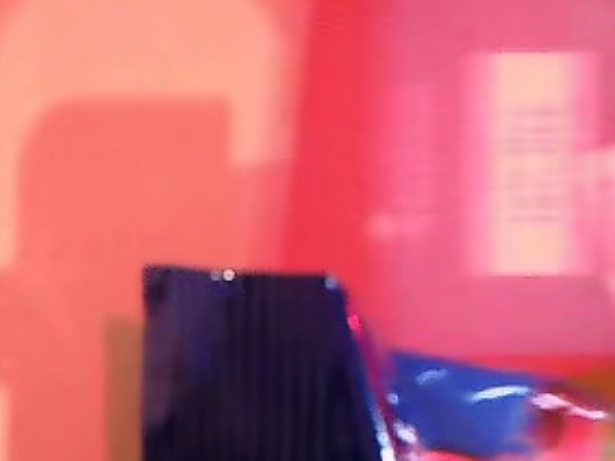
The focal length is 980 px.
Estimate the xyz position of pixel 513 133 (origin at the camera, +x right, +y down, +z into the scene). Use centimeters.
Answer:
(4.4, -2.0, 21.3)

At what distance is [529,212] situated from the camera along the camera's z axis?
0.211m

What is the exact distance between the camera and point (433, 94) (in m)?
0.213

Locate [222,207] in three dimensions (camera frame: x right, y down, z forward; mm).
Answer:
(-17, -5, 201)

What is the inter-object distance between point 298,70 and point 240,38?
0.014 meters

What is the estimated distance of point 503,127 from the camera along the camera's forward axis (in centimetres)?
21.3

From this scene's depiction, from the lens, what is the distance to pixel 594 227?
212mm

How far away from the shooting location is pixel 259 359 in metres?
0.117

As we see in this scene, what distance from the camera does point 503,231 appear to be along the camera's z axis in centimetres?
21.0

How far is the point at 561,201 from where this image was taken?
212 millimetres

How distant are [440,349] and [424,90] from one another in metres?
0.055

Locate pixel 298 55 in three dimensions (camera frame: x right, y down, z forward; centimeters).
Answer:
(-0.2, -3.6, 20.9)

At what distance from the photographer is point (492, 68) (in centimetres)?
21.5

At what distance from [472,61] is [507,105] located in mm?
12

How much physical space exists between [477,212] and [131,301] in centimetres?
7.5

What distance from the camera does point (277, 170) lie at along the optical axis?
20.4 cm
